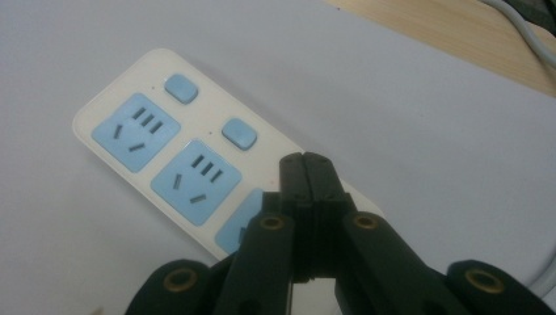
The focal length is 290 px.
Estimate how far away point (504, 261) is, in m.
0.175
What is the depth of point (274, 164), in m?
0.149
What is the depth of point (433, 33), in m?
0.253
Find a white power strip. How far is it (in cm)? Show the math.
Position in the image: (193, 148)
Edges: (145, 196), (225, 90)
Apparent span = √((225 − 145)² + (196 − 90)²) = 133 px
True span ≈ 7.0 cm
Distance = focal length × true span / apparent span = 290 × 7.0 / 133 = 15.3 cm
